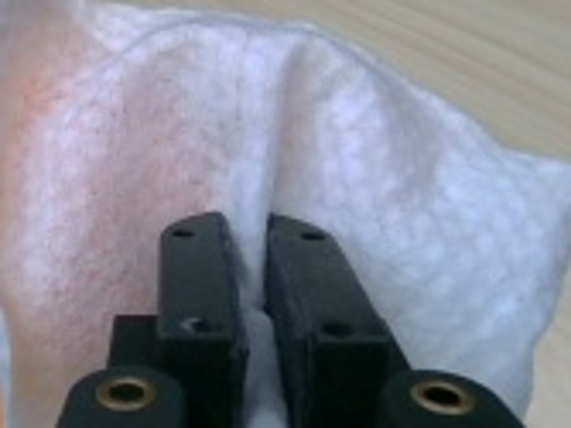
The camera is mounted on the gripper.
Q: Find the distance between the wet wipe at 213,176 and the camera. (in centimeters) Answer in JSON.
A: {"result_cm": 12.2}
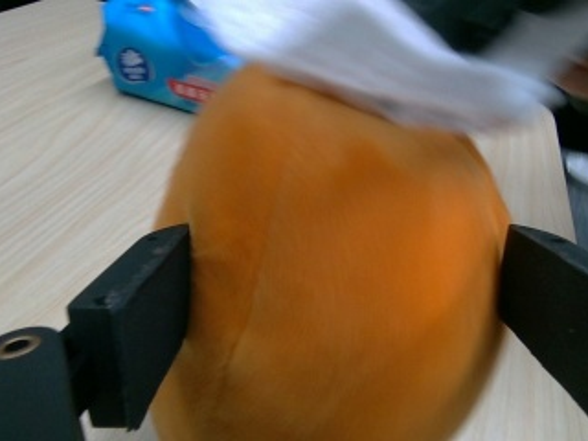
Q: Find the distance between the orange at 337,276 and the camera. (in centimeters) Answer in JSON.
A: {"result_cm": 7.8}
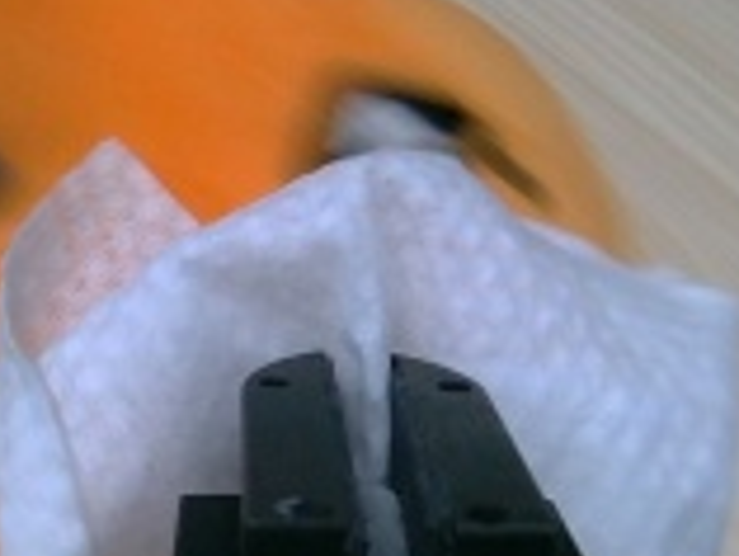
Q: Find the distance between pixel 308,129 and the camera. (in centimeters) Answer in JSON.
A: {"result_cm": 12.8}
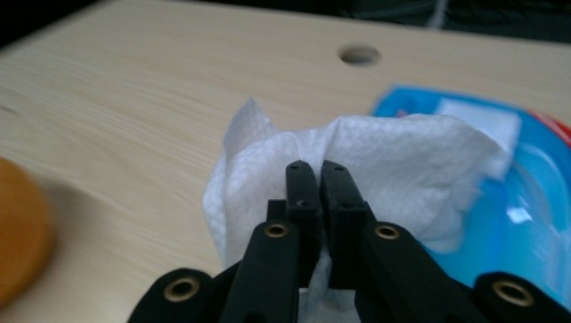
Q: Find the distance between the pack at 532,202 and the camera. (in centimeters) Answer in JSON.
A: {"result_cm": 19.3}
